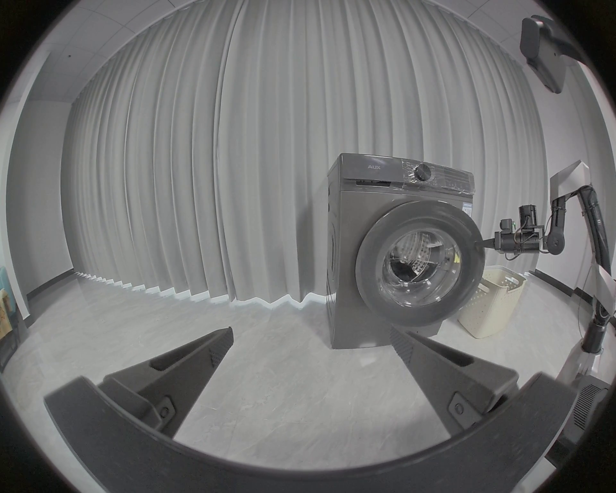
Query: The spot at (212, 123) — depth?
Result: 31.0 in.
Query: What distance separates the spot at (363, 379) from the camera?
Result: The depth is 22.1 in.
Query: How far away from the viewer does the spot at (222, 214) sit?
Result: Roughly 36.6 in from the viewpoint.
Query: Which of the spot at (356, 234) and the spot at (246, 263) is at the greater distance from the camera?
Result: That's the spot at (246, 263).
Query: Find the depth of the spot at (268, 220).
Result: Estimated at 37.1 in.
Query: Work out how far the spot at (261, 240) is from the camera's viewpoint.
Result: Estimated at 37.9 in.
